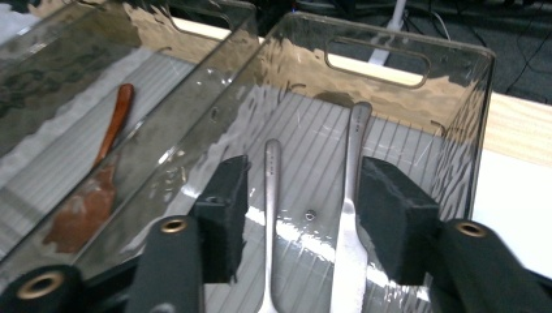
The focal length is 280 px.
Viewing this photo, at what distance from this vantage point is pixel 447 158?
0.201 metres

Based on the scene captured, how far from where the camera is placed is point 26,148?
265mm

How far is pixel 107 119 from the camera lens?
0.946 ft

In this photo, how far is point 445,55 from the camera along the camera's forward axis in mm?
199

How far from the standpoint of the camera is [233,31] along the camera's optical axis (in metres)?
0.226

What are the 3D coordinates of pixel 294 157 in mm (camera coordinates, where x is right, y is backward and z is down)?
(16, -240, 1)

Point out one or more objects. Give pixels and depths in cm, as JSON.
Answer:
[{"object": "red-brown spoon", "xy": [91, 196], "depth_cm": 16.3}]

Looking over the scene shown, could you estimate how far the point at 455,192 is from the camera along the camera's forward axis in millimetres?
155

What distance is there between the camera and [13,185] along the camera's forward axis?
9.90 inches

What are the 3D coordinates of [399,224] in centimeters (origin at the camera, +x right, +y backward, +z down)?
(3.2, -7.2, 1.8)

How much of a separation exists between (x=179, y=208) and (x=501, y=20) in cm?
182.7

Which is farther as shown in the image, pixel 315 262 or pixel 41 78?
pixel 41 78

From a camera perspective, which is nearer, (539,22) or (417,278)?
(417,278)

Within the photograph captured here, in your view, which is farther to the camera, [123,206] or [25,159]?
[25,159]

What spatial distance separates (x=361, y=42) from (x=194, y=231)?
0.211 meters

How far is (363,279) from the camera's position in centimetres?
18.1

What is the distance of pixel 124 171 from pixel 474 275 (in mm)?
183

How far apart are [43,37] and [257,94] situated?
213mm
